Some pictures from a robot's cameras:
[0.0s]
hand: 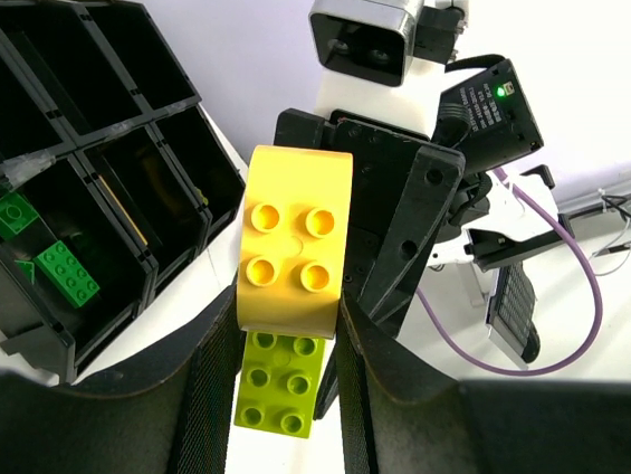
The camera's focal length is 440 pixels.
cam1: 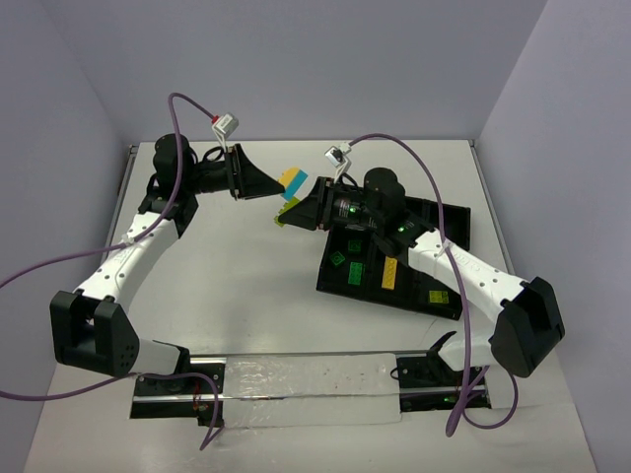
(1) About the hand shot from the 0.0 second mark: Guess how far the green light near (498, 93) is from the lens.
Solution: ~0.244 m
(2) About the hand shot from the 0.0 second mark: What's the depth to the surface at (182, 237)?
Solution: ~0.557 m
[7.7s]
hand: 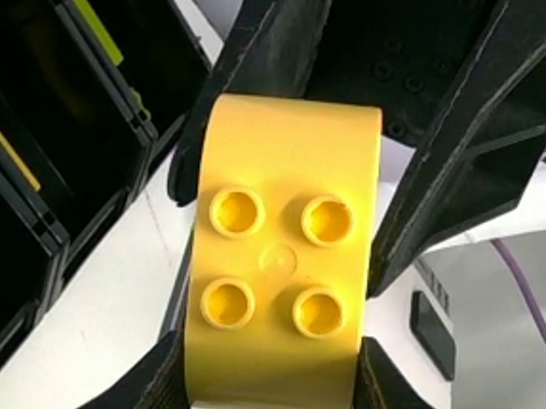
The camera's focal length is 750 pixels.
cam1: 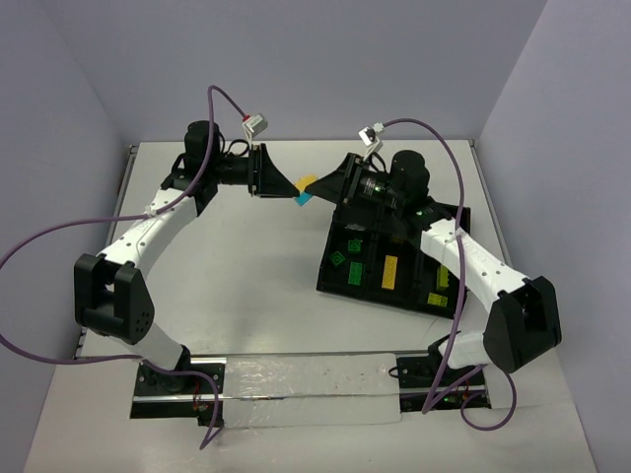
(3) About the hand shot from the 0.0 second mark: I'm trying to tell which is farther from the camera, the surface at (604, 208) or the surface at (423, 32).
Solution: the surface at (604, 208)
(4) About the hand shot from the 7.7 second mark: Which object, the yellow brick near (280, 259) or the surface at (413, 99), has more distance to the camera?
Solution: the surface at (413, 99)
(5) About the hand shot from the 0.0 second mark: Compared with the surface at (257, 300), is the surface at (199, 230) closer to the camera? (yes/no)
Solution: no
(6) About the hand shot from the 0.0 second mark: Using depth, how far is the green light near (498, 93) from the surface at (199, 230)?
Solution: ~0.396 m
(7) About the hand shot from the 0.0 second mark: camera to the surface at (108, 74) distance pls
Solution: ~0.481 m
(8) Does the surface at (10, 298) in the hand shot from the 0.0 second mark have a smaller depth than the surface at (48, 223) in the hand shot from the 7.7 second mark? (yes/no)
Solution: yes
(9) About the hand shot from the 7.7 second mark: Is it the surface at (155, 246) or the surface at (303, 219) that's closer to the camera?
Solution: the surface at (303, 219)
